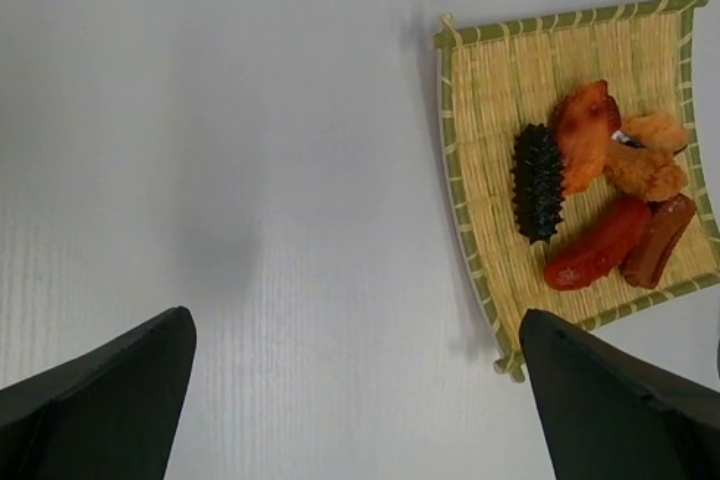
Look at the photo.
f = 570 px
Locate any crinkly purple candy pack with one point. The camera can't see the crinkly purple candy pack from here.
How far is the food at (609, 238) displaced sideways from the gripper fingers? Right 0.158 meters
